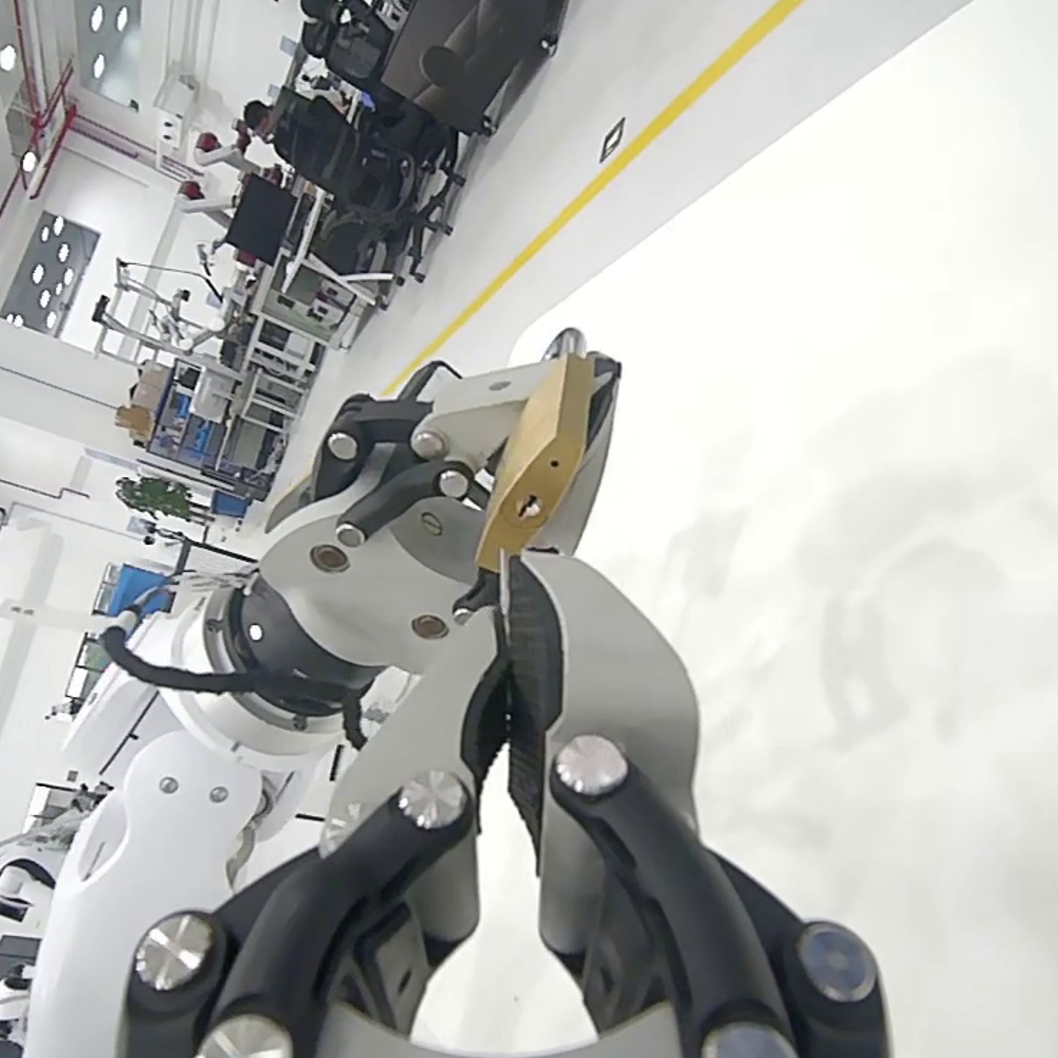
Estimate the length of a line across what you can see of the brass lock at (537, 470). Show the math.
True size ≈ 5.5 cm
Edges: (502, 564), (580, 356)
Size in pixels = √((580 − 502)² + (564 − 356)²) = 222 px
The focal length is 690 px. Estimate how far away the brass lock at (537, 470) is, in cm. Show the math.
Distance from the camera = focal length × true size ÷ size in pixels = 690 × 5.5 ÷ 222 = 17.1 cm
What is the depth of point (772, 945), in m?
0.07
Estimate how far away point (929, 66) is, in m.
0.32
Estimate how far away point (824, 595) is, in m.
0.30
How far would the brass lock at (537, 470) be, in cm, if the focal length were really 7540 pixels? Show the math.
Distance from the camera = focal length × true size ÷ size in pixels = 7540 × 5.5 ÷ 222 = 186.8 cm
